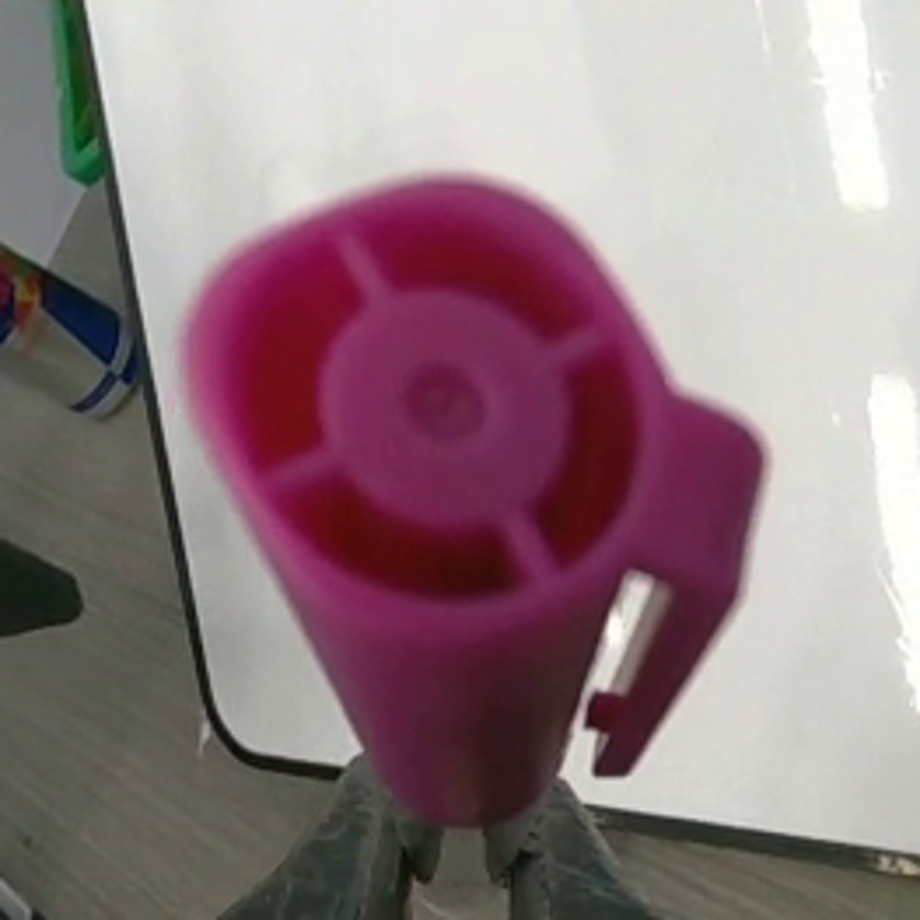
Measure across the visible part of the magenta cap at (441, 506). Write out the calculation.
True size: about 1.8 cm
Edge pixels: (285, 587), (670, 388)
Size in pixels = sqrt((670 - 285)^2 + (587 - 388)^2) = 433 px
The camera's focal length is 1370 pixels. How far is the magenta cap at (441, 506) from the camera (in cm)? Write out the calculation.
Depth = focal length * true size / size in pixels = 1370 * 1.8 / 433 = 5.7 cm
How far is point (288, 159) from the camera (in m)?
0.373
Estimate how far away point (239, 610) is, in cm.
44.6
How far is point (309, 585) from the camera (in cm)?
5.6
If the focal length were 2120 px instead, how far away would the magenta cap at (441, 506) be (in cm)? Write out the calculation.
Depth = focal length * true size / size in pixels = 2120 * 1.8 / 433 = 8.8 cm
